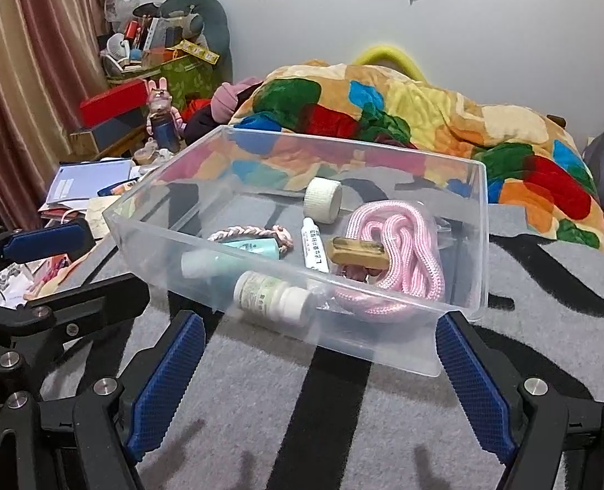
Point <228, 273> lies at roughly 0.20 m from the camera.
Point <509, 413> lies at a distance from point <212, 52> of about 1.87 m.
In this image, the depth of point <167, 449> is roughly 0.16 m.
Measured from the camera, the closer of point <540, 101> and point <509, 413> is point <509, 413>.
